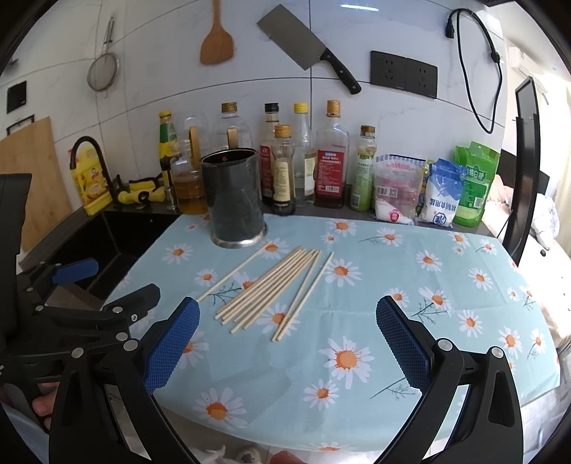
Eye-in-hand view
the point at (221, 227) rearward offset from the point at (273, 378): 182 mm.
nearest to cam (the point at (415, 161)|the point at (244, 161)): The point at (244, 161).
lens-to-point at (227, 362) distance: 225 mm.
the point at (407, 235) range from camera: 429 mm.
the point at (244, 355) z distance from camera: 234 mm.
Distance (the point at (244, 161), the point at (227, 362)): 290 mm.
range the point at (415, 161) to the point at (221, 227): 425 mm.
